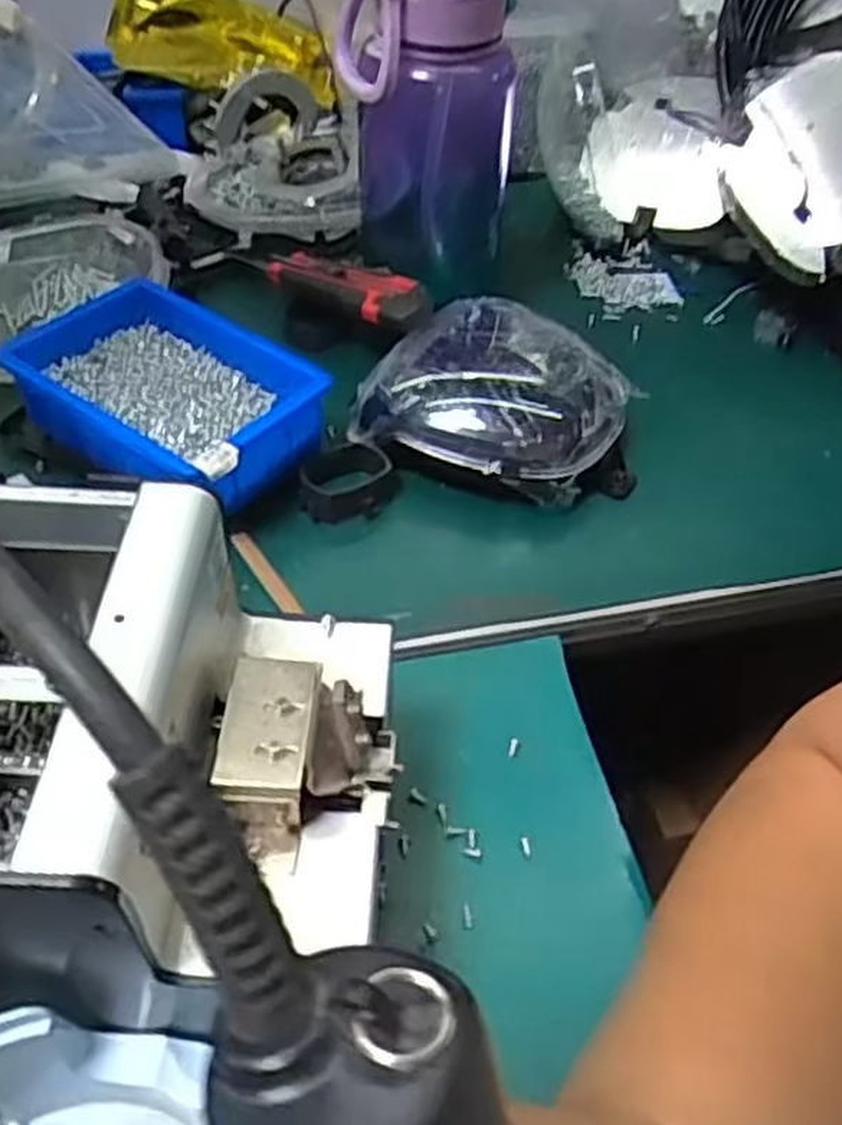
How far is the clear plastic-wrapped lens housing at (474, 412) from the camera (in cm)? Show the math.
Opposite edges: (358, 387), (635, 479)
Actual size ≈ 16.1 cm
Size in pixels = √((635 − 358)² + (479 − 387)²) = 292 px
Focal length ≈ 940 px
Distance = focal length × actual size / size in pixels = 940 × 16.1 / 292 = 51.8 cm
